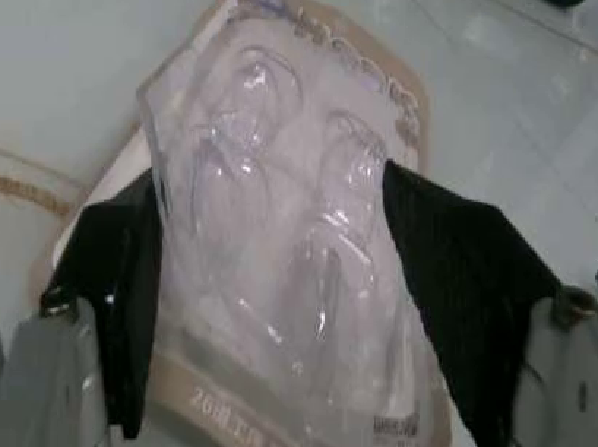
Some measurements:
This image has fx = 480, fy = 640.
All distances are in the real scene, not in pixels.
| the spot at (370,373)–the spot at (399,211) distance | 0.037 m |
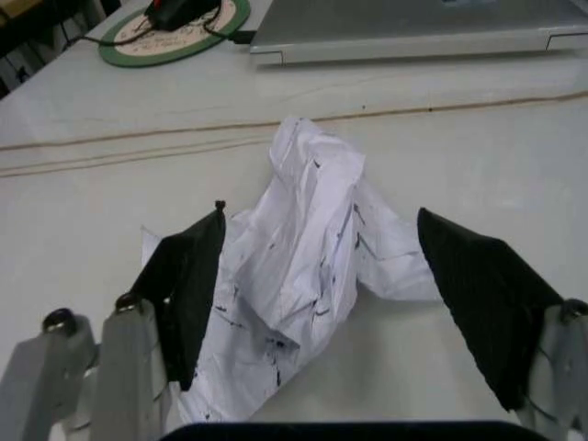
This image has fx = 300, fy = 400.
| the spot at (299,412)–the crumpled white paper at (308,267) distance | 0.048 m |
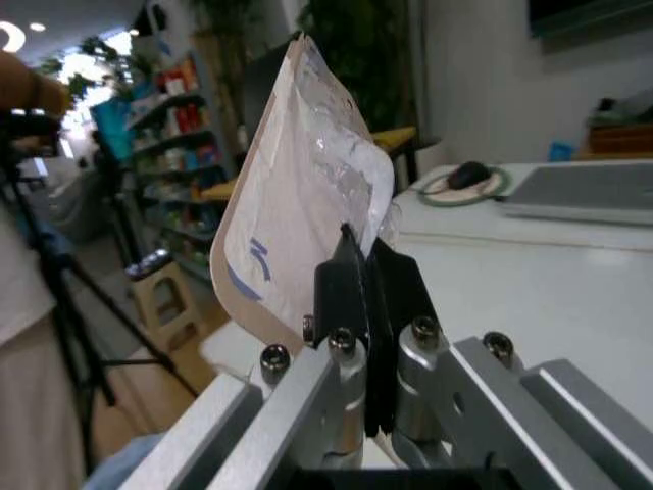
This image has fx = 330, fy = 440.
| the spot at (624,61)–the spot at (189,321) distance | 2.971 m |
